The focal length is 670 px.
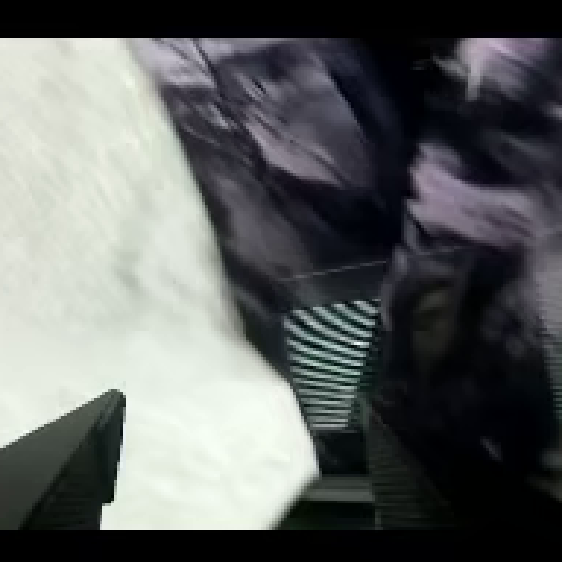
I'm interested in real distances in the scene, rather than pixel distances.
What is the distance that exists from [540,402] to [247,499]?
14.8 cm

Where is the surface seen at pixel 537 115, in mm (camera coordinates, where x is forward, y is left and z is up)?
(166, -59, 38)

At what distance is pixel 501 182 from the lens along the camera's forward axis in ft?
0.58

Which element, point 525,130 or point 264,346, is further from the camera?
point 264,346

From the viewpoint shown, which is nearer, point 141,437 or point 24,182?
point 24,182

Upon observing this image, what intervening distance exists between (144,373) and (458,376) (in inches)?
4.88

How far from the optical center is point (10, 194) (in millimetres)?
230

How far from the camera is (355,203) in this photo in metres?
0.19

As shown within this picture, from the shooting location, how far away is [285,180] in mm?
194

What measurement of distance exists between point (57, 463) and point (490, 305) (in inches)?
5.35

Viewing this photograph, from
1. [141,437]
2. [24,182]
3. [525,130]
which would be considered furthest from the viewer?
[141,437]

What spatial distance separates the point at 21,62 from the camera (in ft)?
0.63

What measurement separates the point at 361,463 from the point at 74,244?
14.2 cm

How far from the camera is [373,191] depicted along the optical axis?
0.622ft

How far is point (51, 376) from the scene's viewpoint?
0.29 metres

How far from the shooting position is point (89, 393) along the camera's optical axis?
295mm

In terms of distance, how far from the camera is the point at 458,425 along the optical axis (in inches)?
9.45

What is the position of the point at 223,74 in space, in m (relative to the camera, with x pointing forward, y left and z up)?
(0.178, 0.015, 0.054)

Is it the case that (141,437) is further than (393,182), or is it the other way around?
(141,437)

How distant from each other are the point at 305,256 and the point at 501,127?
67 mm

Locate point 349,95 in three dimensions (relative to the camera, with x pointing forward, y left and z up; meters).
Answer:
(0.173, -0.017, 0.046)

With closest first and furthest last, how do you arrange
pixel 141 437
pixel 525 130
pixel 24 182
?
pixel 525 130, pixel 24 182, pixel 141 437

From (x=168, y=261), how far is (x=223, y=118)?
0.200ft
